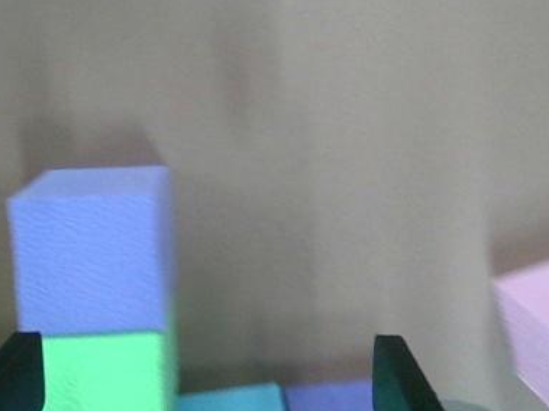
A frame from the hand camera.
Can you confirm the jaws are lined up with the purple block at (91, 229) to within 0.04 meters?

No

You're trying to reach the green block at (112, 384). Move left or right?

Measured against the claw, the green block at (112, 384) lies left.

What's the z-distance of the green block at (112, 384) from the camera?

The distance from the camera to the green block at (112, 384) comes out to 0.236 meters.

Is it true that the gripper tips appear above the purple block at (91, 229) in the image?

No.

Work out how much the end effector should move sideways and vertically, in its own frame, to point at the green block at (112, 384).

To center the green block at (112, 384) on the tool axis, the gripper moves 0.045 meters to the left and 0.040 meters down.

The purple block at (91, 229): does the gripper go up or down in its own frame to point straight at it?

To aim directly at the purple block at (91, 229), the end effector must shift, in its own frame, up.

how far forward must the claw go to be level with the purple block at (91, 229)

Ignoring sideways offset, the purple block at (91, 229) is ahead of the fingertips along the gripper's pointing direction by 0.066 meters.

